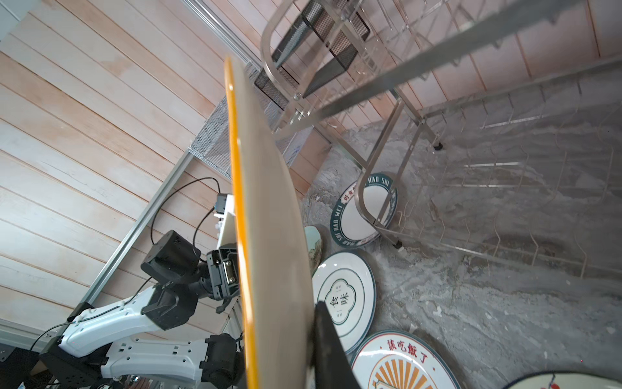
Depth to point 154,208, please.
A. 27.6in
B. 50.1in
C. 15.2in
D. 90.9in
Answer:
A. 27.6in
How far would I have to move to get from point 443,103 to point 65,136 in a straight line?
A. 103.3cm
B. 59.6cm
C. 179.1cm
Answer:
A. 103.3cm
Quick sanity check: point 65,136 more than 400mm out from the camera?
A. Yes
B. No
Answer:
A. Yes
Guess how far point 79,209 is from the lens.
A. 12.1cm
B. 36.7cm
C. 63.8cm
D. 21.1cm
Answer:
C. 63.8cm
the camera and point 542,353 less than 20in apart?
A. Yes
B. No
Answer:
A. Yes
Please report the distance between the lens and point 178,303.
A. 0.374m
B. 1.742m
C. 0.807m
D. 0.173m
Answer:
A. 0.374m
